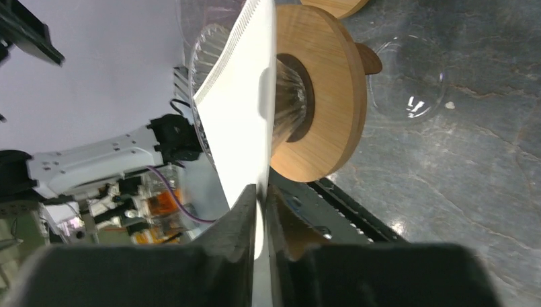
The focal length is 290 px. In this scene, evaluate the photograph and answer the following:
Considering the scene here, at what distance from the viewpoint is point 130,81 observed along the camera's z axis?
2.484ft

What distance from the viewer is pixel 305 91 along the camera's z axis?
0.18 metres

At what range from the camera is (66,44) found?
63.7 centimetres

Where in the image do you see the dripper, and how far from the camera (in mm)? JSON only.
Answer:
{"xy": [324, 95], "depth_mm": 172}

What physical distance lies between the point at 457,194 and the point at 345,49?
0.630 ft

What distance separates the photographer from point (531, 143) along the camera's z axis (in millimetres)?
213

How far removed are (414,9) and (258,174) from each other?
22.7cm

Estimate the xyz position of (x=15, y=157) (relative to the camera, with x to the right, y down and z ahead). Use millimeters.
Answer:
(-397, 7, 438)

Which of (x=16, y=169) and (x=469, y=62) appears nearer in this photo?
(x=469, y=62)

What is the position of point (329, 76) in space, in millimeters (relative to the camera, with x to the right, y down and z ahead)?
(33, -44, 165)

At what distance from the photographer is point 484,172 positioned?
0.795 ft

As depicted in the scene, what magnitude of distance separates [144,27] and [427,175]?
720 millimetres

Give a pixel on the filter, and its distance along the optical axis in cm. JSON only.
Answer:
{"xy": [240, 115], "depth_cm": 14.6}

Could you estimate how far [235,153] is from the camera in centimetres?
16.0

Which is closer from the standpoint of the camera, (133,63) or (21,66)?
(21,66)

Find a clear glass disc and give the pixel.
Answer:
[411, 91]

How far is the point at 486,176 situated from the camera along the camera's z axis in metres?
0.24

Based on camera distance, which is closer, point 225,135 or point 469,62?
point 225,135

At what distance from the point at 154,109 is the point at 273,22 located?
805 millimetres

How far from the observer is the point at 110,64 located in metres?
0.71
